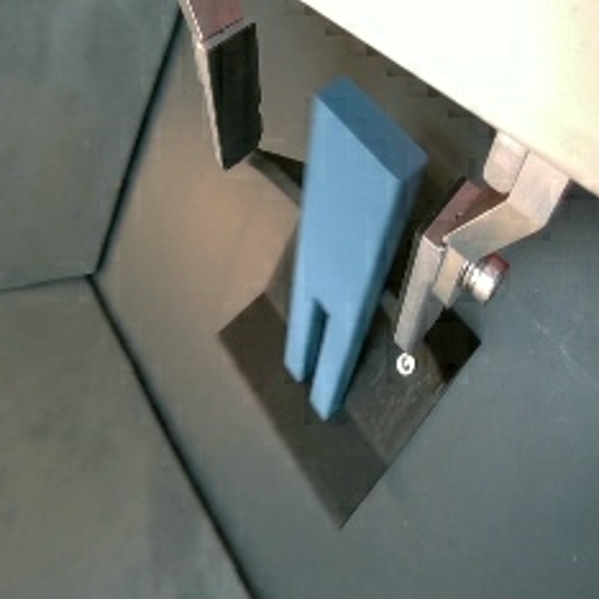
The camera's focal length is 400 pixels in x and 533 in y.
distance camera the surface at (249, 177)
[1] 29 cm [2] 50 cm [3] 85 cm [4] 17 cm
[1]

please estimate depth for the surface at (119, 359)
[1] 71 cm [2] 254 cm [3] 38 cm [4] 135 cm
[3]

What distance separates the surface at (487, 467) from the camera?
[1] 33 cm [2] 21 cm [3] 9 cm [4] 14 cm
[2]

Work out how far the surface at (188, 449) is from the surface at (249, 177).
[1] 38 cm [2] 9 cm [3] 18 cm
[3]

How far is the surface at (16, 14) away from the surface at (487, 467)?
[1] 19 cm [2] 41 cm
[2]

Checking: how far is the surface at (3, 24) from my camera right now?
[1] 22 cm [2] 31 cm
[2]

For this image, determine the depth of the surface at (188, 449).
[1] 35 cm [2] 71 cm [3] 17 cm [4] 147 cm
[1]

